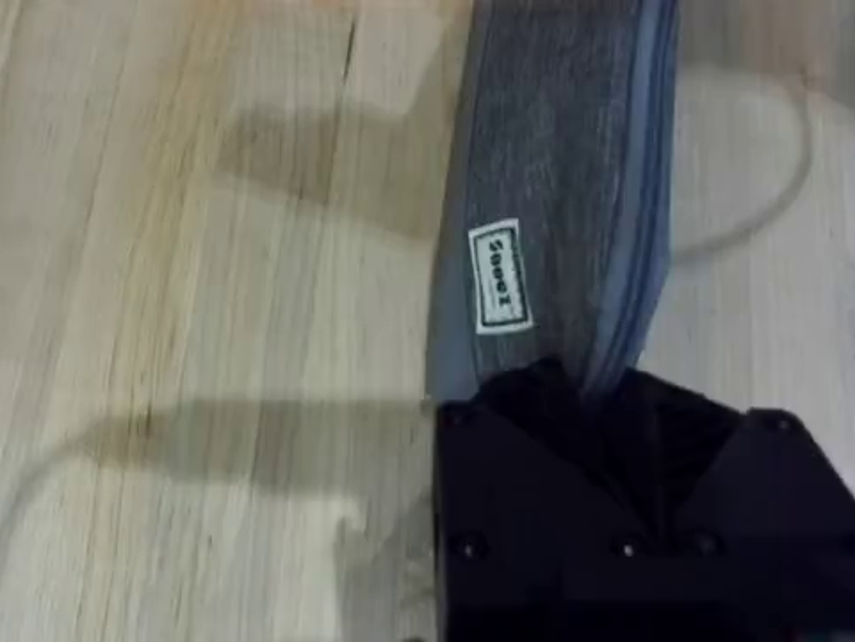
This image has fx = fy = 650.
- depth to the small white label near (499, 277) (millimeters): 213
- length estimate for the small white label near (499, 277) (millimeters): 37
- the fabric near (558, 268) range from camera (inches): 7.8
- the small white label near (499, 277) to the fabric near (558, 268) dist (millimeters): 22
